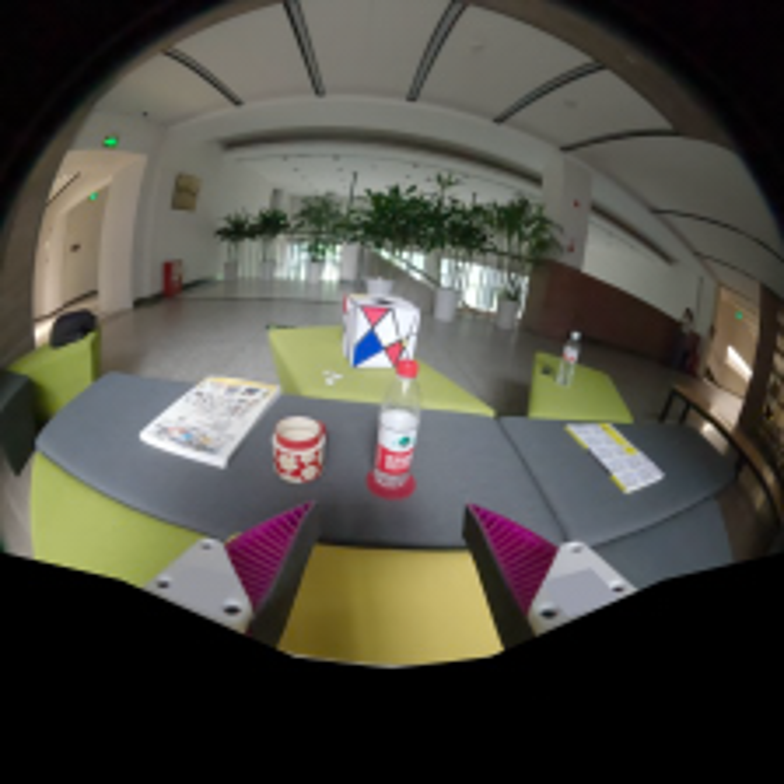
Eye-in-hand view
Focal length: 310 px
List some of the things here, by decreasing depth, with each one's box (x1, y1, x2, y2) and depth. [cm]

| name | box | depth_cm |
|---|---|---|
| green potted plant | [294, 192, 343, 284] | 521.2 |
| green potted plant | [252, 206, 290, 280] | 507.2 |
| green potted plant | [214, 210, 252, 280] | 495.2 |
| red fire extinguisher box | [164, 259, 182, 298] | 369.1 |
| framed picture | [172, 175, 200, 210] | 343.0 |
| green potted plant | [444, 200, 490, 318] | 342.9 |
| green potted plant | [486, 196, 560, 329] | 338.1 |
| plastic bottle | [556, 332, 581, 385] | 113.1 |
| colorful geometric box | [343, 294, 420, 368] | 96.5 |
| magazine | [567, 424, 665, 494] | 62.8 |
| magazine | [140, 378, 280, 469] | 59.9 |
| red coaster | [368, 469, 416, 500] | 53.3 |
| red patterned cup | [273, 416, 326, 483] | 47.3 |
| plastic bottle | [368, 360, 420, 497] | 45.7 |

